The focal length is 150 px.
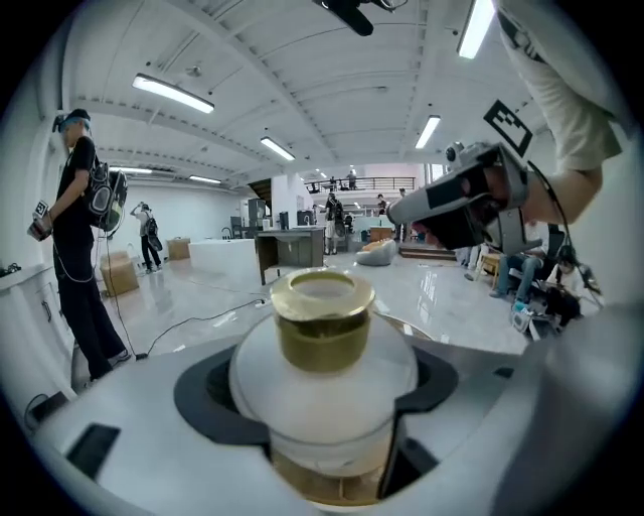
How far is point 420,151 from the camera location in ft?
11.249

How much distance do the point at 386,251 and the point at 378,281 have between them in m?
1.005

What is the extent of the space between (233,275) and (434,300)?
10.237 feet

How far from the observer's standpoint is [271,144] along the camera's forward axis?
2.813m

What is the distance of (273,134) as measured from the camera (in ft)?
9.467

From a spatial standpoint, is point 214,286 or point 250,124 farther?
point 250,124

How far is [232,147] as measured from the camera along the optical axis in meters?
3.004

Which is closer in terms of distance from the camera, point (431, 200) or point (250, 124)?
point (431, 200)

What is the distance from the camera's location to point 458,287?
1.795 meters

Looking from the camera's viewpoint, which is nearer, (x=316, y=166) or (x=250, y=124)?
(x=250, y=124)

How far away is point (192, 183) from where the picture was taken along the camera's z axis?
4.368 m

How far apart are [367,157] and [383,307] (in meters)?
4.519

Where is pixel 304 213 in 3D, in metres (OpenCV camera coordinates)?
(-0.652, -1.612, 5.341)

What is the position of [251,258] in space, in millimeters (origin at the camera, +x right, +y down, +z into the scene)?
(-1521, 16, 3065)

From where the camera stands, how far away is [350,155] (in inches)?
165.52

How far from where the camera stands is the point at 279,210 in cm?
559.5

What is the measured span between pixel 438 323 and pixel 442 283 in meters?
1.198

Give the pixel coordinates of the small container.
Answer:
(322, 344)
